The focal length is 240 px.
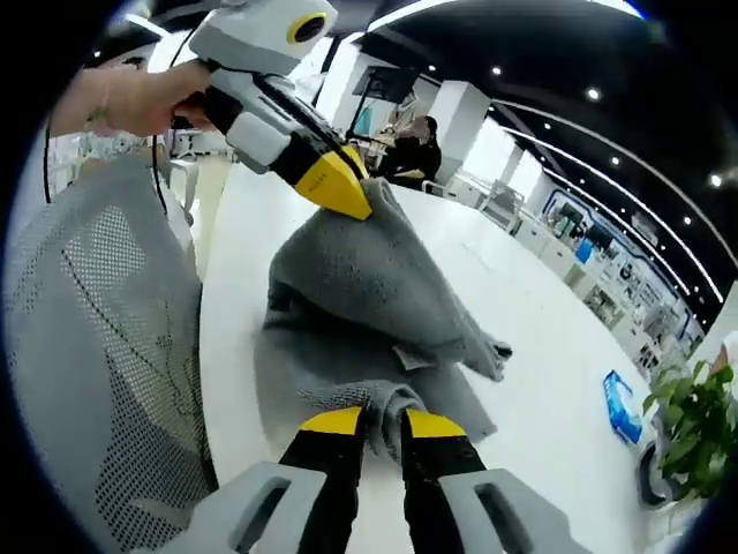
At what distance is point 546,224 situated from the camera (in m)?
4.536

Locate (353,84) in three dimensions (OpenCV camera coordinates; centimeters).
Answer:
(-40.3, -344.9, 290.4)

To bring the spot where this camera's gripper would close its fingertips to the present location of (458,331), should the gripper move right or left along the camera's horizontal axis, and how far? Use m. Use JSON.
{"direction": "right", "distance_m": 0.042}

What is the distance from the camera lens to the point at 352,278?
15.8 centimetres

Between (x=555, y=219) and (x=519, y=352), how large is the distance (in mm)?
5841

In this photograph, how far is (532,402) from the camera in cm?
24.7

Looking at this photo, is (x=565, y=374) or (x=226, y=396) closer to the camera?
(x=226, y=396)

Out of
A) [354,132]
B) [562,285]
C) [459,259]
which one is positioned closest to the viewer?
[459,259]

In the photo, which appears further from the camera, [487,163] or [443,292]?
[487,163]

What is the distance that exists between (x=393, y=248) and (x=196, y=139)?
4.450 metres

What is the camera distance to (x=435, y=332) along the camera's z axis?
6.12 inches

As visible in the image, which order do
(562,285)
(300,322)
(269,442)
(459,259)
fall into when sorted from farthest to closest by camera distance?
(562,285) → (459,259) → (300,322) → (269,442)

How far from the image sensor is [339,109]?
3.139 meters

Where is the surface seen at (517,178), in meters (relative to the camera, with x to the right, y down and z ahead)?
(3.695, -3.058, 5.164)

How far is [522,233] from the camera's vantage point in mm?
2387

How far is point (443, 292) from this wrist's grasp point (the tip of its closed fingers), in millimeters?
70

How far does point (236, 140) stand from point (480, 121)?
482.1 centimetres

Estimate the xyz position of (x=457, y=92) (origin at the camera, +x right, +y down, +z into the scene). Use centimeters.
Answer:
(132.2, -334.5, 286.5)

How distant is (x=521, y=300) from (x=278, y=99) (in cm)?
55.7

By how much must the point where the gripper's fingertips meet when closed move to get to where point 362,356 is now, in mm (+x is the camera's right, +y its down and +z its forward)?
(-26, 3, 96)

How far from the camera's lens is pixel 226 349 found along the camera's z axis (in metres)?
0.179

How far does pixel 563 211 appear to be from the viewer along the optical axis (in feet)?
13.579

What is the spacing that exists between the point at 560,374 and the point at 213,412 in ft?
1.565

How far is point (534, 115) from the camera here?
9.502 feet

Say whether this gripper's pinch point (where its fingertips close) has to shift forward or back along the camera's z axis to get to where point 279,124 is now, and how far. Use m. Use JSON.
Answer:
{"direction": "back", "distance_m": 0.036}

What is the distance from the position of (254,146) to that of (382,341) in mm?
199

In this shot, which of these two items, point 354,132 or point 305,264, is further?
point 354,132
